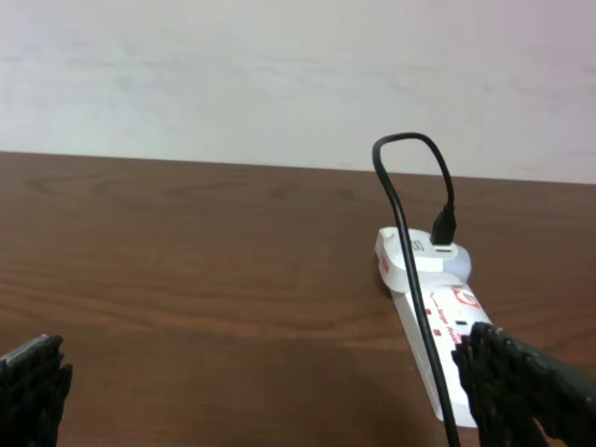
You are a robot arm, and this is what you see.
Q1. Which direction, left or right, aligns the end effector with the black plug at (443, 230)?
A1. right

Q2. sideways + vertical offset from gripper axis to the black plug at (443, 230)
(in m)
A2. 0.160 to the right; 0.075 down

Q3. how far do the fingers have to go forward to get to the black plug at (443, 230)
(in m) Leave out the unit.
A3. 0.233

